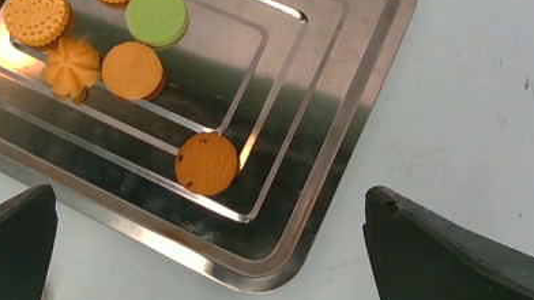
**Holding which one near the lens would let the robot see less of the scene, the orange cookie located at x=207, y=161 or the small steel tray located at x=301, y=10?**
the small steel tray

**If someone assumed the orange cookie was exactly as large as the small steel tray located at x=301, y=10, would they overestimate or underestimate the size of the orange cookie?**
overestimate

